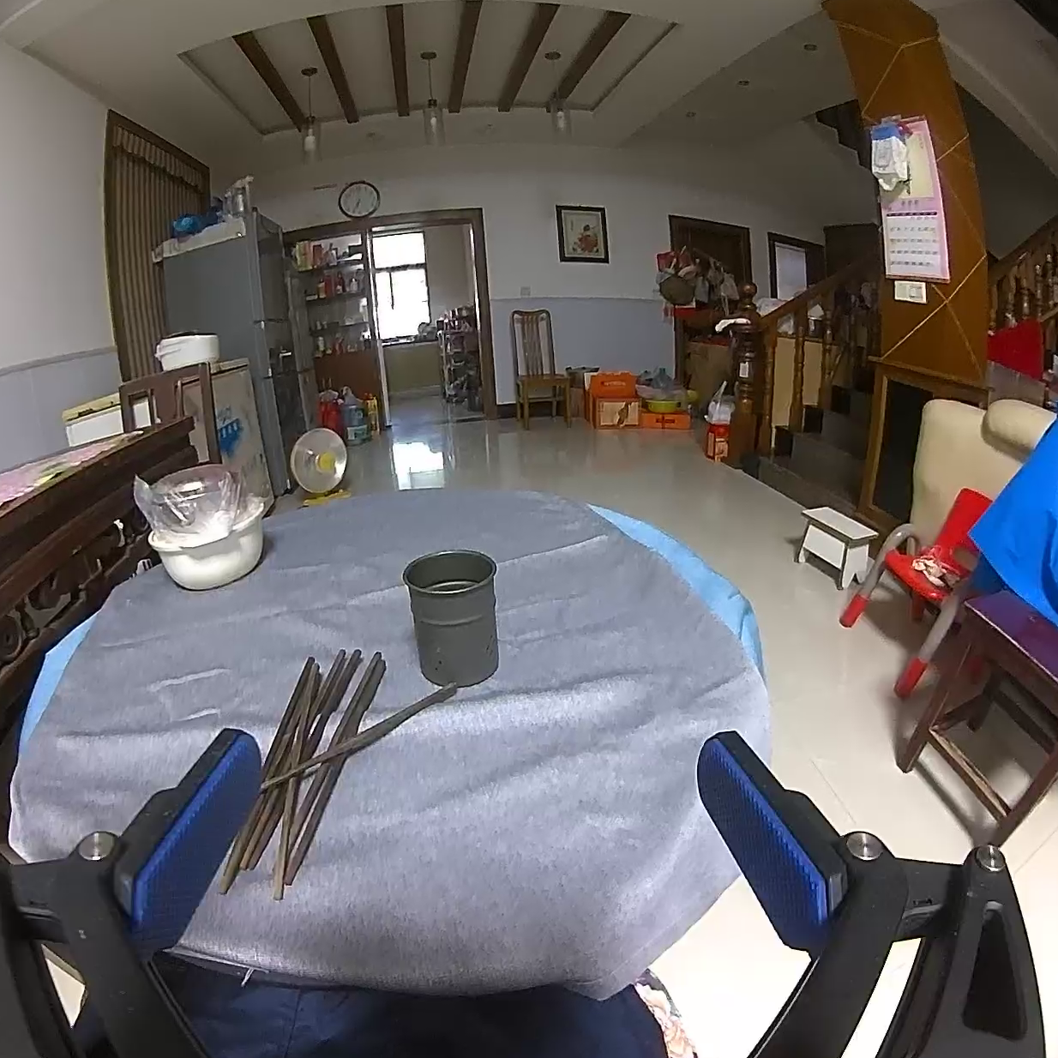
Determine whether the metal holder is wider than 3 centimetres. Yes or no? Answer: yes
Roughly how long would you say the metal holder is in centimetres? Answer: 12.2
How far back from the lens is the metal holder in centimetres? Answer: 42.9
